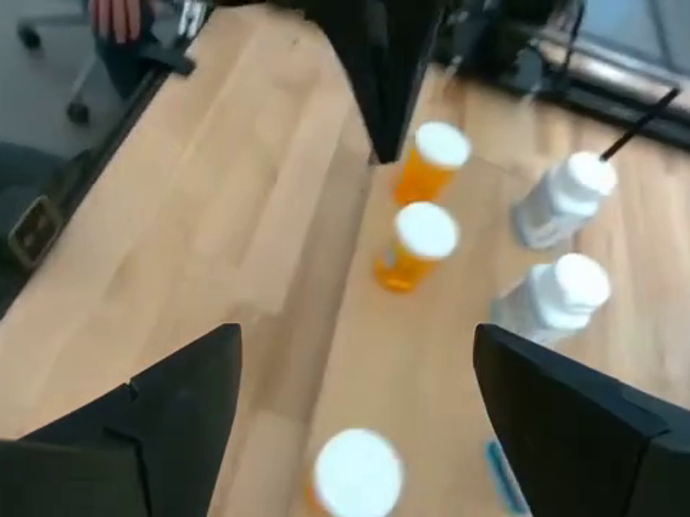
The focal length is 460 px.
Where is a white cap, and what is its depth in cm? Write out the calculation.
Location: (357, 466)
Edge pixels: (314, 473), (401, 473)
Size in the image = 401 − 314 = 87 px
True size ≈ 4.5 cm
Depth = focal length × true size ÷ size in the image = 460 × 4.5 ÷ 87 = 23.8 cm
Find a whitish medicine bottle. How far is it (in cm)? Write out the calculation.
Location: (561, 203)
Edge pixels: (522, 241), (602, 161)
Size in the image = √((602 − 522)² + (241 − 161)²) = 113 px
True size ≈ 9.1 cm
Depth = focal length × true size ÷ size in the image = 460 × 9.1 ÷ 113 = 37.0 cm
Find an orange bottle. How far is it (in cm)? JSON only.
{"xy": [440, 152], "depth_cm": 37.1}
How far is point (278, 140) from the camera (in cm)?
48.5
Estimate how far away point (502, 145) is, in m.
0.564
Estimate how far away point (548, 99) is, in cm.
62.8
